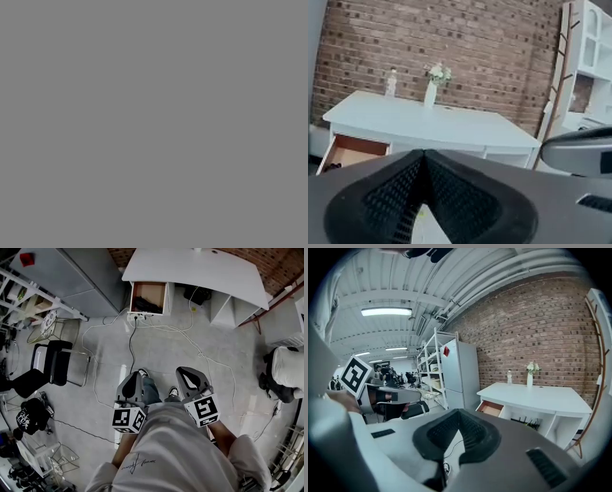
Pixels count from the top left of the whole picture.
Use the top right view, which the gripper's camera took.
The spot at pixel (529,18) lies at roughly 4.7 ft from the camera.
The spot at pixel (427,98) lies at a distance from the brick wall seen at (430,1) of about 2.5 ft.
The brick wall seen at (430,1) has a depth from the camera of 3.6 ft.
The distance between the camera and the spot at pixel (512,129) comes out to 4.1 ft.
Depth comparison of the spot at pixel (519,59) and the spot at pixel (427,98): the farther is the spot at pixel (519,59).
